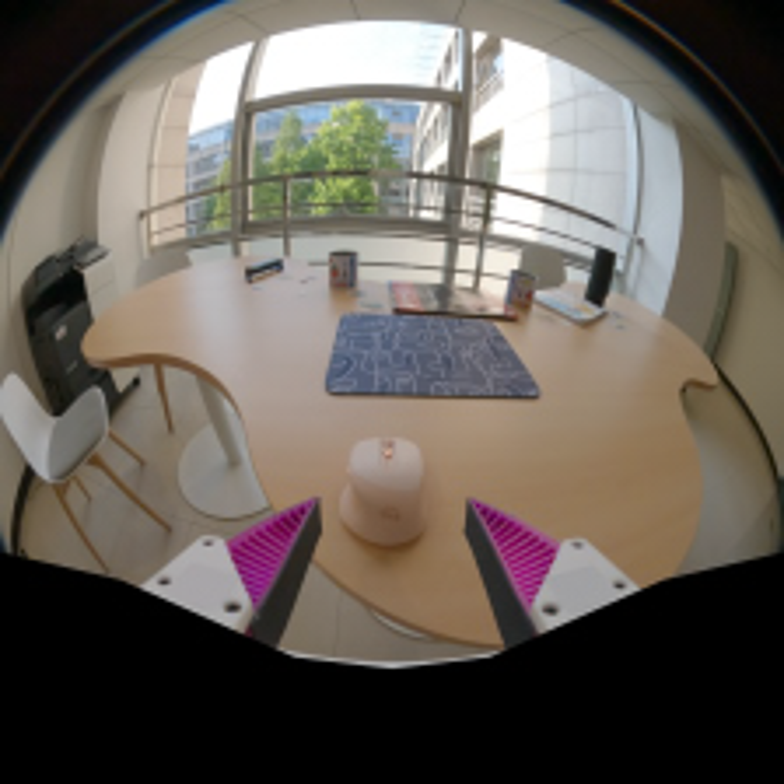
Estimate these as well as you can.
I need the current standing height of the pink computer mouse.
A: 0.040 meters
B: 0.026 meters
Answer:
A
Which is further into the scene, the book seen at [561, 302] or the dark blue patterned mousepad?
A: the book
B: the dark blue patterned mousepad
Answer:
A
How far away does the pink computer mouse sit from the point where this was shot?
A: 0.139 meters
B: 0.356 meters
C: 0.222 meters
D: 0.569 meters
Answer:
C
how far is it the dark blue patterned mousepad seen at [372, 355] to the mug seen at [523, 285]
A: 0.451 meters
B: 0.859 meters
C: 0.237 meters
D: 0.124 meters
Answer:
A
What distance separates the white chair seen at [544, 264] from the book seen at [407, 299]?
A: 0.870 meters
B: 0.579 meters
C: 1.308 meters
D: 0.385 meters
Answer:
C
